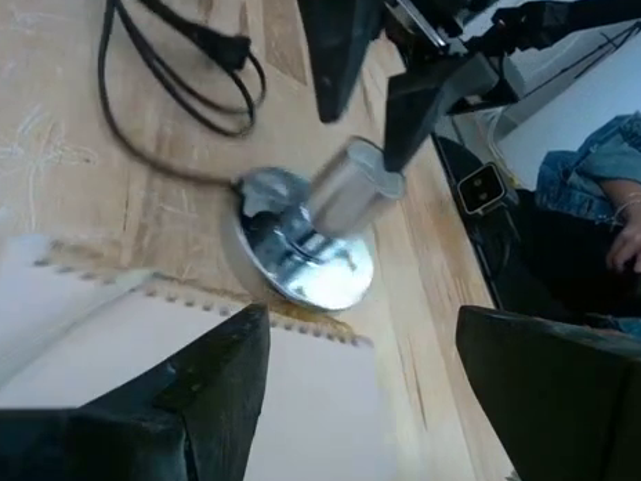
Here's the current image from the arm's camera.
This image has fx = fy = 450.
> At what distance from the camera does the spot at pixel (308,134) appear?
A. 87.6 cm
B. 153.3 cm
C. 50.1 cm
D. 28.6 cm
D
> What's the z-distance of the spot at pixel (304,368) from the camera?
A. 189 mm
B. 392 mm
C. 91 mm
A
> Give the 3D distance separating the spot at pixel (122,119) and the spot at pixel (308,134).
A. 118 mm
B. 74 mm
A
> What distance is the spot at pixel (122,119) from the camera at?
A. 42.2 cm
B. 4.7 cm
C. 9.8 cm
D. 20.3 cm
D
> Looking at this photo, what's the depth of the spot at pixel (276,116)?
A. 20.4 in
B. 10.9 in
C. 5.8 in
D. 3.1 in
B
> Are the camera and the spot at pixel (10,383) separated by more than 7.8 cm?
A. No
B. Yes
B
